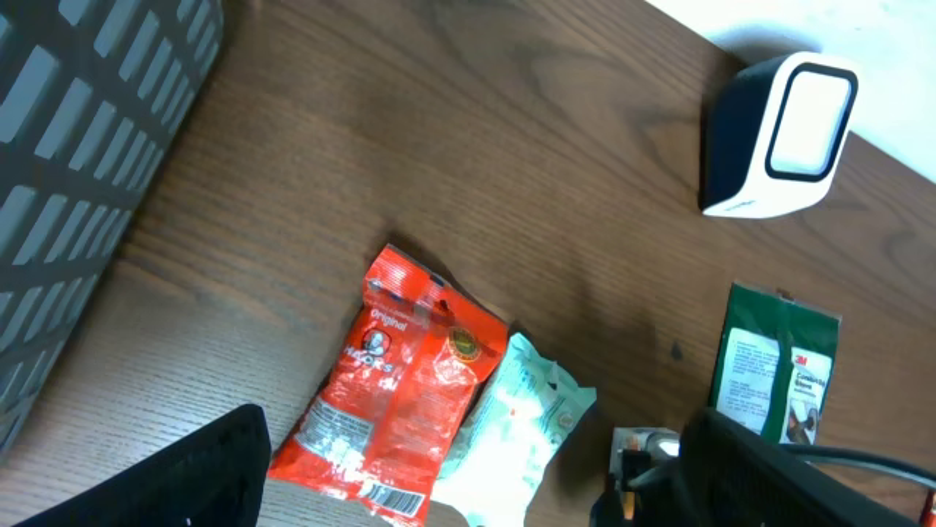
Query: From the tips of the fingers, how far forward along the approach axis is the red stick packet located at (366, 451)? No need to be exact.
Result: Around 14 centimetres.
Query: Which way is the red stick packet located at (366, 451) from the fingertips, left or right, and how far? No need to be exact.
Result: Left by 7 centimetres.
